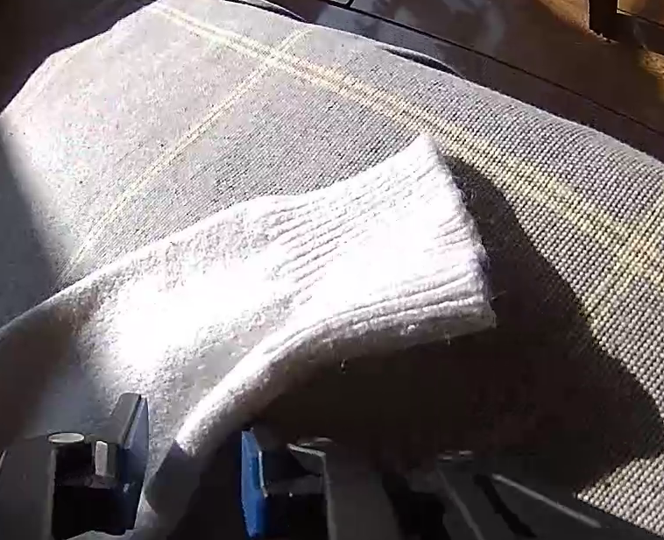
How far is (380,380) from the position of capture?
0.437ft

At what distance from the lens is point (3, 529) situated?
64 millimetres

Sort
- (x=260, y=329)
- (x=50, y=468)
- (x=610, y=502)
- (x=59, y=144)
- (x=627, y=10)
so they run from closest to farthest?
1. (x=50, y=468)
2. (x=610, y=502)
3. (x=260, y=329)
4. (x=59, y=144)
5. (x=627, y=10)

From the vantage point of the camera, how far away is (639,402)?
0.12 meters

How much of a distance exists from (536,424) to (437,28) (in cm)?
83.9

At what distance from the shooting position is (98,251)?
21.9 centimetres

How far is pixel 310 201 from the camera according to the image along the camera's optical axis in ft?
0.56

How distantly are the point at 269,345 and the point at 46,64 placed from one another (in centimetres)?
27.9

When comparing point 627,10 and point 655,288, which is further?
point 627,10

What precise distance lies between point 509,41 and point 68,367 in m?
0.76

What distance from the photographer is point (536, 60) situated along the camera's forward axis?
2.487ft

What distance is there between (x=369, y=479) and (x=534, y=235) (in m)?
0.08

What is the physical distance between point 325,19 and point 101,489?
103.9 centimetres

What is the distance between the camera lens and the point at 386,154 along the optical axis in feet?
0.60

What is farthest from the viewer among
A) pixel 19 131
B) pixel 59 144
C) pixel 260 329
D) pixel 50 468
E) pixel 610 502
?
pixel 19 131

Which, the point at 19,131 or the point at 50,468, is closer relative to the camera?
the point at 50,468

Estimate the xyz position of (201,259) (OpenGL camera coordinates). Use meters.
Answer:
(-0.037, 0.003, -0.182)

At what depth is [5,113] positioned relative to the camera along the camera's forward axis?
13.06 inches

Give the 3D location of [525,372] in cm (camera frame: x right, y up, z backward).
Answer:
(4.3, -2.2, -13.7)

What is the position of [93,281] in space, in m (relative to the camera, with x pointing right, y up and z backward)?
(-0.076, -0.004, -0.197)

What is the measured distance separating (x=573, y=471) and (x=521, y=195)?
6.8cm

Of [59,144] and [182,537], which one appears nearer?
[182,537]

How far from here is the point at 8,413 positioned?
19.2 cm
